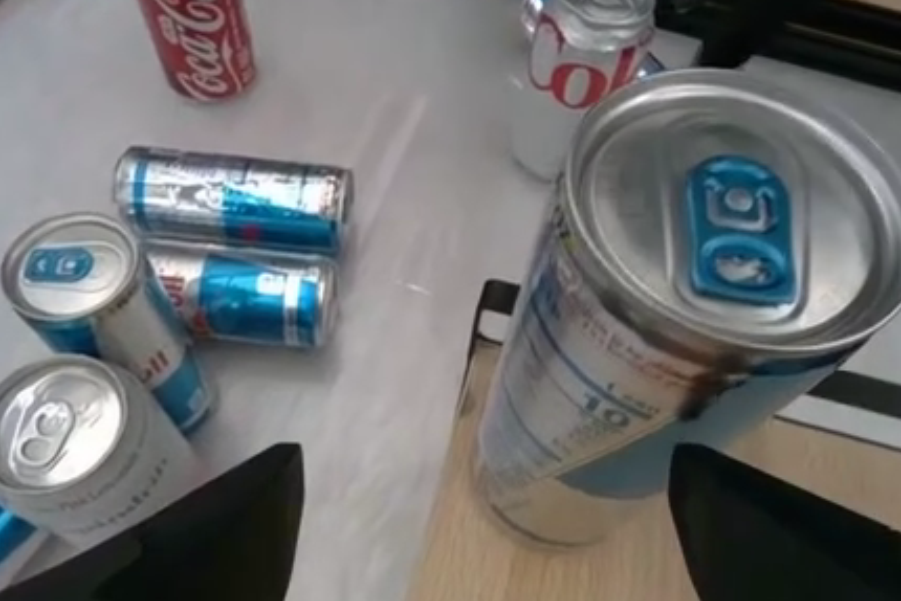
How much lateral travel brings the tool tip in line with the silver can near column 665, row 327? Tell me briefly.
Close to 2.4 cm to the right.
